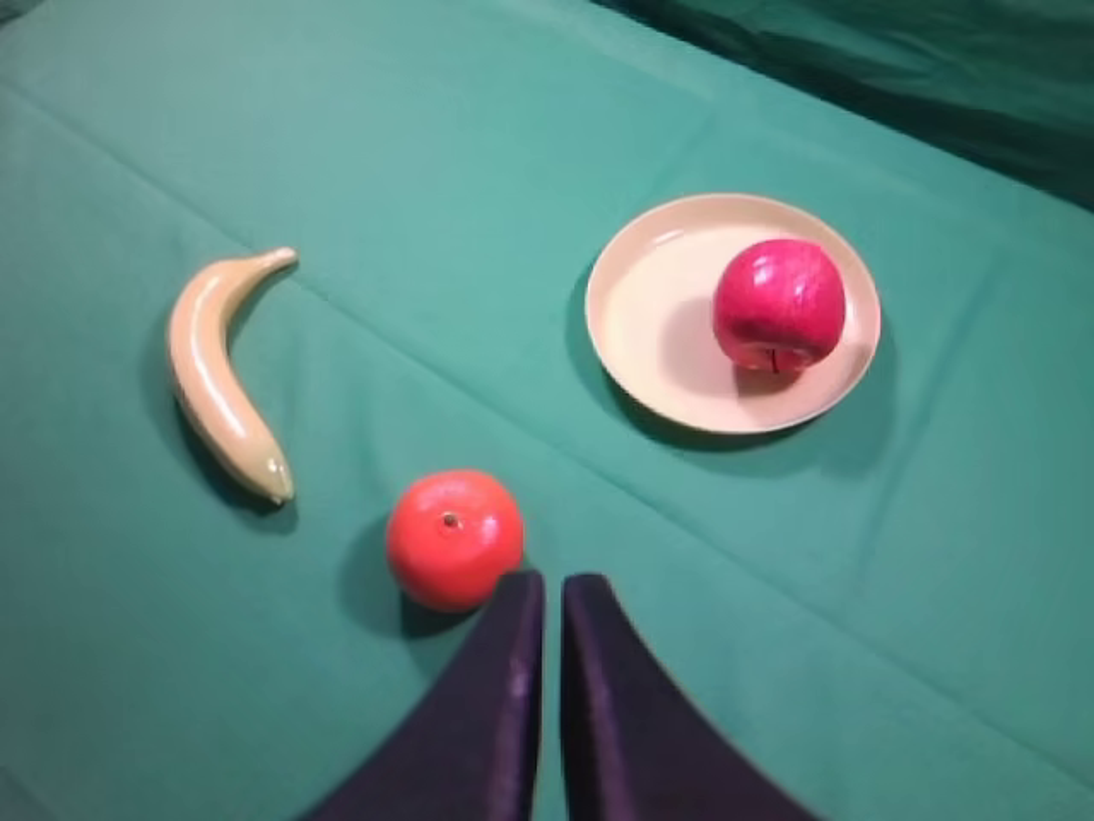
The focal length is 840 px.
Question: Judging by the image, how wide do you think the apple @ (780, 303) is? Tell me briefly.
Answer: Around 7.0 centimeters across.

Question: Estimate the real-world distance between the yellow plate @ (658, 325) and the bench @ (889, 599). Tell me briefly.
Answer: The distance is about 20.6 centimeters.

Question: Who's farther from the camera here, the orange fruit @ (452, 537) or the yellow plate @ (658, 325)? Tell me briefly.
Answer: Farther: the yellow plate

